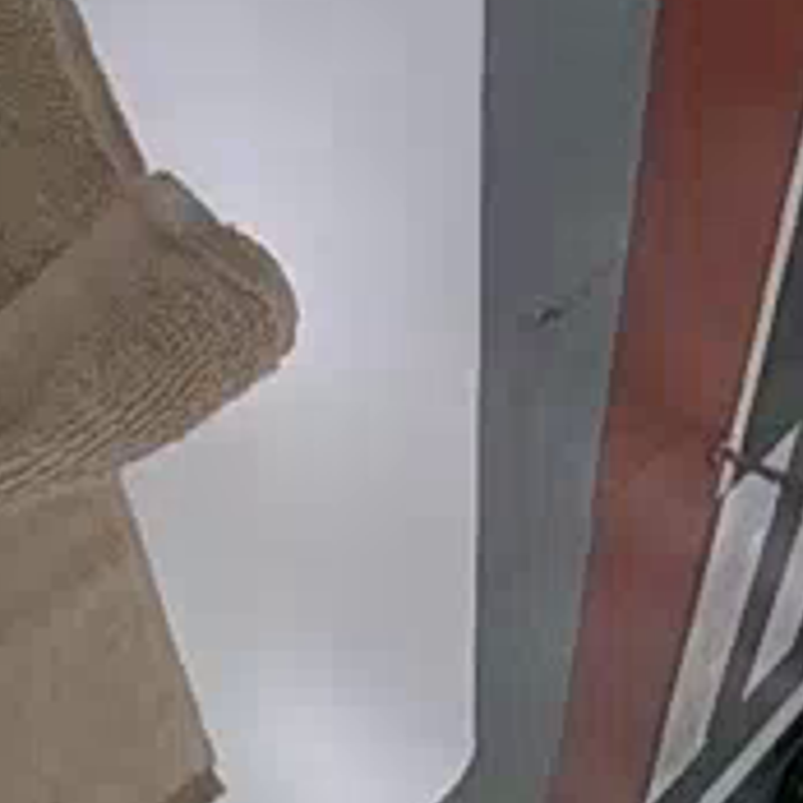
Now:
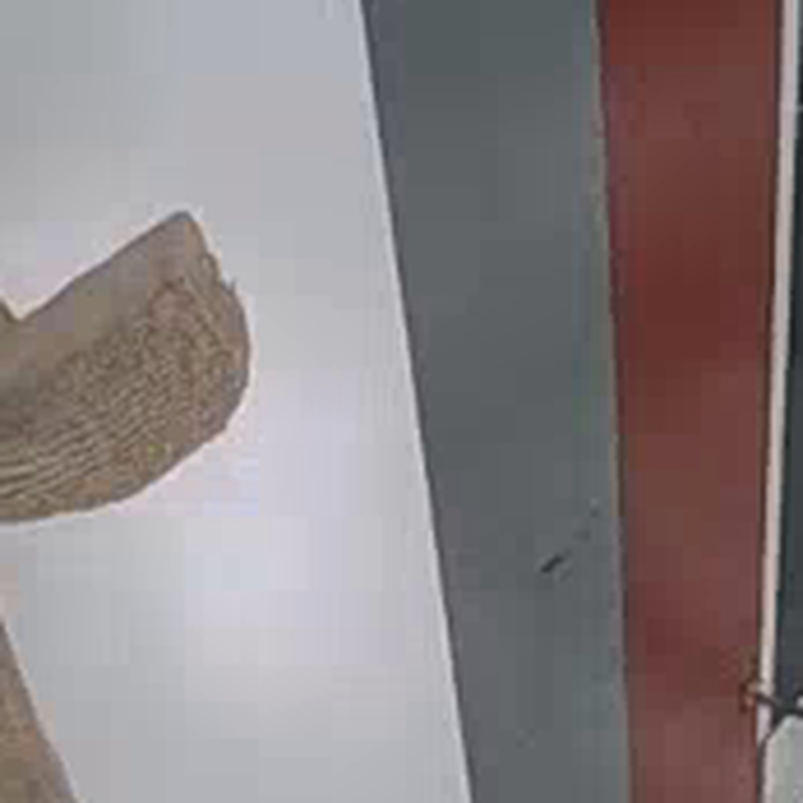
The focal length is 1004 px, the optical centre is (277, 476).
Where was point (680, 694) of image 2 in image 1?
[653, 447]
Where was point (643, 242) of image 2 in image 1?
out of view
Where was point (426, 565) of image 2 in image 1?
[468, 342]
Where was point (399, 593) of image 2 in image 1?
[440, 367]
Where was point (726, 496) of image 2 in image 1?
[733, 257]
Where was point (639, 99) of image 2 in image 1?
out of view
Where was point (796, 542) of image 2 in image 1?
[791, 307]
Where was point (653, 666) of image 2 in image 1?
[632, 420]
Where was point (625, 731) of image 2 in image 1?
[596, 478]
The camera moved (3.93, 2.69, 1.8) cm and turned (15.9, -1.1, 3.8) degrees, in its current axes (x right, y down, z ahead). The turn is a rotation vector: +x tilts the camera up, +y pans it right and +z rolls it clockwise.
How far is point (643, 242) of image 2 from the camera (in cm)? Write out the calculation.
In image 1: out of view, so can't triangulate
Estimated depth ≈ 225.5 cm
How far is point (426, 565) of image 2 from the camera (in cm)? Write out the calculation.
In image 1: (468, 342)
Lens distortion: small
Without the rotation = (468, 342) rotated by (-15.9, 1.1, -3.8) degrees = (488, 609)
Parallax in x = 488 - 426 = 62 px
Pixels from centre = 488 - 277 = 211 px
Depth = (focal length * move right - pixels from centre * move ahead) / parallax = (1004 * 3.93 - 211 * 1.8) / 62 = (3945.72 - 379.8) / 62 = 3565.92 / 62 = 57.5 cm
